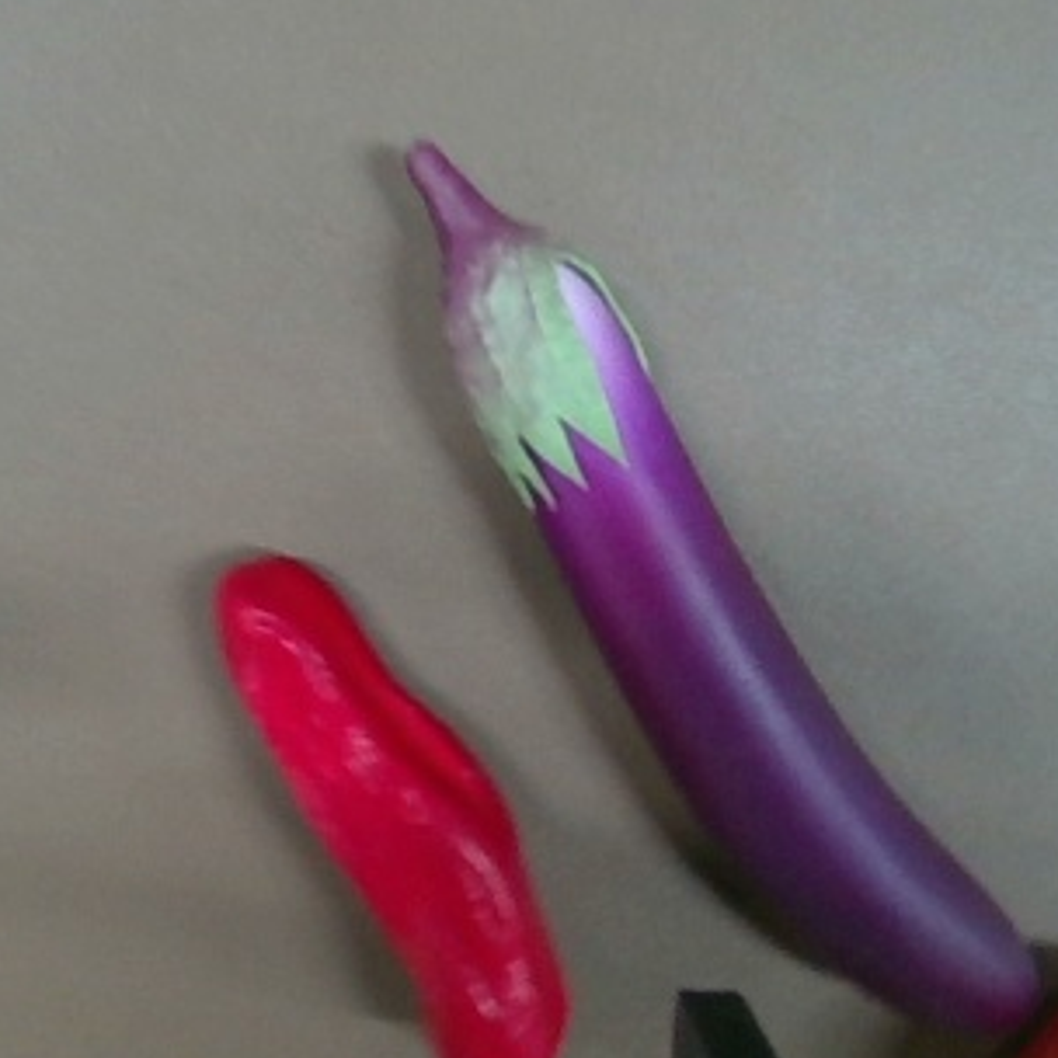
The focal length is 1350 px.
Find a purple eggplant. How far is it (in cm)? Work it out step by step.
Pixel: (718, 683)
Edge pixels: (412, 178), (956, 1029)
Apparent size = √((956 - 412)² + (1029 - 178)²) = 1010 px
True size ≈ 23.5 cm
Depth = focal length · true size / apparent size = 1350 · 23.5 / 1010 = 31.4 cm
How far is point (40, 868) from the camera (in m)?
0.323
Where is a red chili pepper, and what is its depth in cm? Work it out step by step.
Pixel: (395, 795)
Edge pixels: (357, 887), (506, 811)
Apparent size = √((506 - 357)² + (887 - 811)²) = 167 px
True size ≈ 3.7 cm
Depth = focal length · true size / apparent size = 1350 · 3.7 / 167 = 29.9 cm
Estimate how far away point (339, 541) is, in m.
0.312
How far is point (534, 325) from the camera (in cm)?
27.1
